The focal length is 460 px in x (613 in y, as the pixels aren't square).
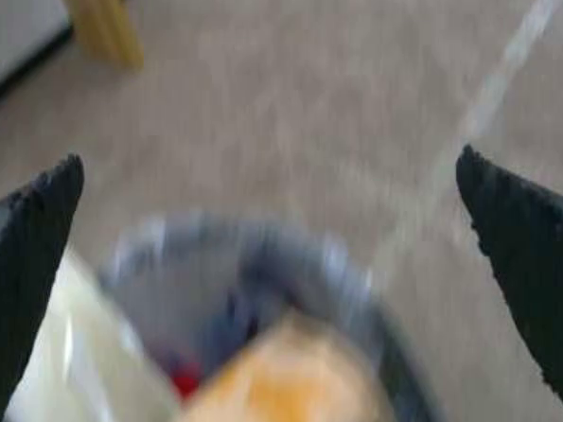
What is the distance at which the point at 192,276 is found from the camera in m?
0.303

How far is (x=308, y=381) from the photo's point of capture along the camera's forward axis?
0.256 meters

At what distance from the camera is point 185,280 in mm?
303

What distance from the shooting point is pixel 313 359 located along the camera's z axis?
266mm

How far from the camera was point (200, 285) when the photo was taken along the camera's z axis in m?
0.307

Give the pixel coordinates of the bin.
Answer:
(348, 278)

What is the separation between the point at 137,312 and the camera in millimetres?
296

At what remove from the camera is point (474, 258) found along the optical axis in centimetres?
69.0
